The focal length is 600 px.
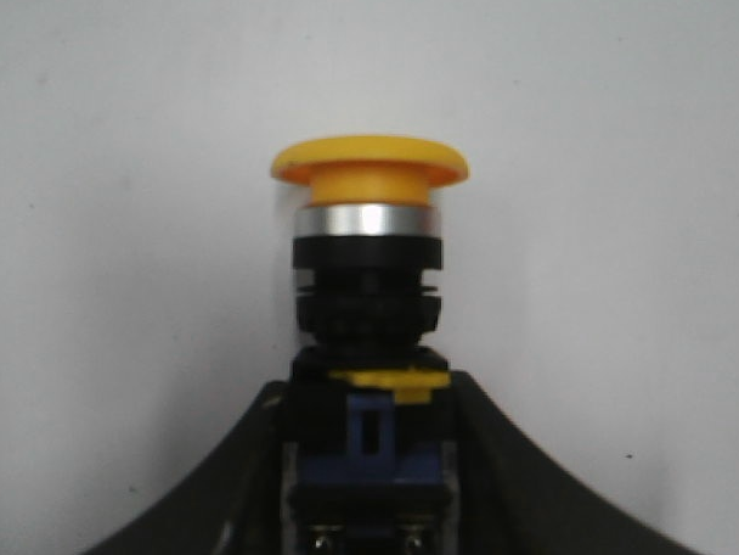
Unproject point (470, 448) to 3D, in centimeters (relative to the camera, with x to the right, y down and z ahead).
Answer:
(1.6, 2.6, 9.3)

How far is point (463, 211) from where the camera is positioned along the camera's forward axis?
0.457 ft

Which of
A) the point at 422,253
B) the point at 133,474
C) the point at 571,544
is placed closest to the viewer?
the point at 571,544

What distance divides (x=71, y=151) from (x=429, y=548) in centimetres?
10.8

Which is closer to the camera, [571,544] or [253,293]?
[571,544]

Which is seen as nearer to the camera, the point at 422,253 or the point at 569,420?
the point at 422,253

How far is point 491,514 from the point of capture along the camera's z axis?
0.071m

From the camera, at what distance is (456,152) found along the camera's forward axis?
104 mm

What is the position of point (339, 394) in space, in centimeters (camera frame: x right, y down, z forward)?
(-0.5, 2.0, 10.1)

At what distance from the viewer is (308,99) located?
132 mm

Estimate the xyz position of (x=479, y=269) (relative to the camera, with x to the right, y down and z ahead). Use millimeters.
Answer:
(26, -2, 141)

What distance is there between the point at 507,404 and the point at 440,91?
7.5cm

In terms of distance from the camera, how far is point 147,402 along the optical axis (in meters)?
0.133

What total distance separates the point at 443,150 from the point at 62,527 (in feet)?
0.375

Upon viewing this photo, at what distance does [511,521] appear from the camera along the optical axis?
0.228 ft

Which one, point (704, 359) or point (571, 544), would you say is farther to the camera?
point (704, 359)

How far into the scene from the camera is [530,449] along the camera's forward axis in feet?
0.284

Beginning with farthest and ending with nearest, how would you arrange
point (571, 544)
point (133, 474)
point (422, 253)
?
point (133, 474), point (422, 253), point (571, 544)

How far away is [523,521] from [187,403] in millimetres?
87

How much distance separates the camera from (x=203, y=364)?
0.134m

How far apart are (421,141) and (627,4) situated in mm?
78

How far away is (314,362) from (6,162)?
3.14 inches

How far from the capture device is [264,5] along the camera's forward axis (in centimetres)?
13.0
